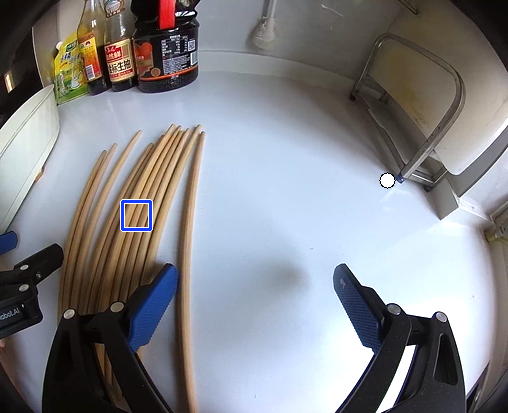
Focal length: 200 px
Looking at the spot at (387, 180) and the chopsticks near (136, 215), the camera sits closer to the chopsticks near (136, 215).
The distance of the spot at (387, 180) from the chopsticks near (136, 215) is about 26 cm.
